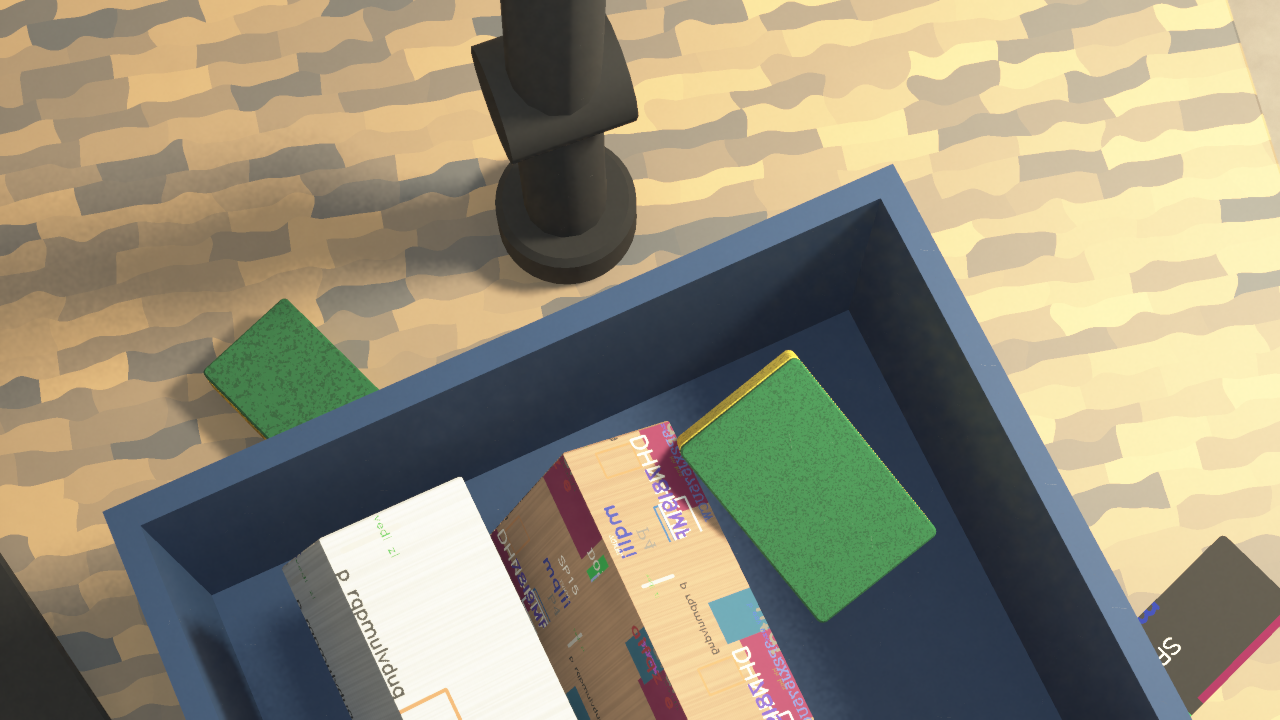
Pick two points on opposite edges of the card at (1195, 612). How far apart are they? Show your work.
Physical size ≈ 5.4 cm
Opposite edges: (1169, 586), (1244, 661)
Size in the image = √((1244 - 1169)² + (661 - 586)²) = 106 px
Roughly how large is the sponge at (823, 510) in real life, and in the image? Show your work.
Physical size ≈ 11.0 cm
Opposite edges: (730, 395), (879, 579)
Size in the image = √((879 - 730)² + (579 - 395)²) = 237 px
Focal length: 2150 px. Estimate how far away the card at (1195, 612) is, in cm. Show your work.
Depth = focal length × physical size / size in the image = 2150 × 5.4 / 106 = 109.5 cm
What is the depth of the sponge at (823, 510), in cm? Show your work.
Depth = focal length × physical size / size in the image = 2150 × 11.0 / 237 = 99.8 cm
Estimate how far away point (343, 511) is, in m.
1.09
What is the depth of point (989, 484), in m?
1.05
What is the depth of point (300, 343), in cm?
114.5
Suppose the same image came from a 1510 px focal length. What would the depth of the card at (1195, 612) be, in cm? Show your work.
Depth = focal length × physical size / size in the image = 1510 × 5.4 / 106 = 76.9 cm
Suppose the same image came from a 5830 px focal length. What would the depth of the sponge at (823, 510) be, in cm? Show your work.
Depth = focal length × physical size / size in the image = 5830 × 11.0 / 237 = 270.6 cm
